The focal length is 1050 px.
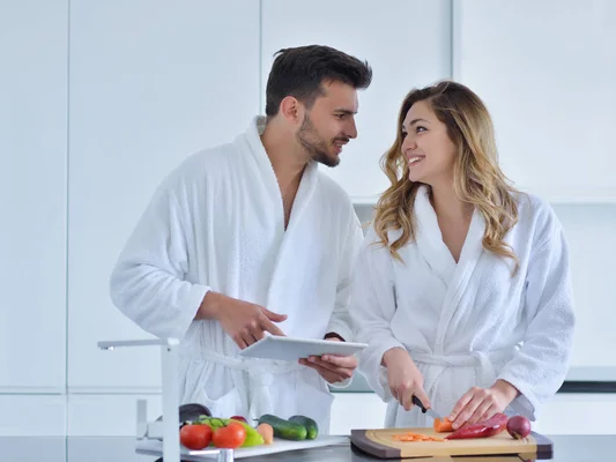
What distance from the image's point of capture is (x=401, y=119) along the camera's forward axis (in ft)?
9.30

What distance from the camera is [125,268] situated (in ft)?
8.44

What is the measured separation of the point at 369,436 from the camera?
2096 mm

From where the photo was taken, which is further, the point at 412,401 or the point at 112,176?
the point at 112,176

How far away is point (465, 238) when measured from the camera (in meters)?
2.65

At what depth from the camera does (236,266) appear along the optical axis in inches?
103

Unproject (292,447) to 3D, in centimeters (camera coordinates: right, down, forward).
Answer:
(-3, 41, 202)

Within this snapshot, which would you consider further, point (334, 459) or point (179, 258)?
point (179, 258)

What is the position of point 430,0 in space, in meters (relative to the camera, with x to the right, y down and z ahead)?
(0.43, -0.82, 3.73)

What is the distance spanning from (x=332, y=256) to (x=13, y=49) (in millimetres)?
1613

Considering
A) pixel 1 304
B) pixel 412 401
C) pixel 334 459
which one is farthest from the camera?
pixel 1 304

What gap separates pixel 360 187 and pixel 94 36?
42.3 inches

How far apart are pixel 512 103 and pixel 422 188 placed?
3.81 ft

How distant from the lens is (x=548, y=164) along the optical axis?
12.4 feet

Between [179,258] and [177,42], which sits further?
[177,42]

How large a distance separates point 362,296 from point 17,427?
1.59m

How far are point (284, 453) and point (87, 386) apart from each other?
5.95ft

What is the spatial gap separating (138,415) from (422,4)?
238 centimetres

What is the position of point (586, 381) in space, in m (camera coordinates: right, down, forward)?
(1.03, 0.56, 3.89)

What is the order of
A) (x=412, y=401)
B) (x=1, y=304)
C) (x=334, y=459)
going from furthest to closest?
(x=1, y=304), (x=412, y=401), (x=334, y=459)

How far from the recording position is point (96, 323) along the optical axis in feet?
12.0

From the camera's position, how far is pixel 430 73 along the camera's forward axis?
12.2ft

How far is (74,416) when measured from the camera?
364 cm
